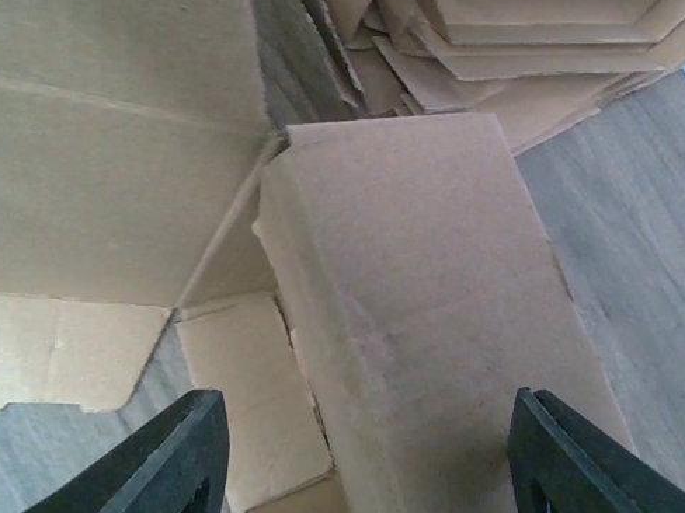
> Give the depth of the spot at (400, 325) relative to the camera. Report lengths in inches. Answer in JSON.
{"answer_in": 3.8}
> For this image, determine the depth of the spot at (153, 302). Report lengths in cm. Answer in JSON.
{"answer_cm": 24.2}
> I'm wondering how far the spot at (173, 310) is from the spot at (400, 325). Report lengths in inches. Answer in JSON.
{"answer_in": 7.2}
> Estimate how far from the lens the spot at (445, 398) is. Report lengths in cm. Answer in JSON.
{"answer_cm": 9.4}
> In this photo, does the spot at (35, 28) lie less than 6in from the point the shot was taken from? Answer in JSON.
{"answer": true}
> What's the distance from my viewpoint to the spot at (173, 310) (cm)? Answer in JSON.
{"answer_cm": 25.6}
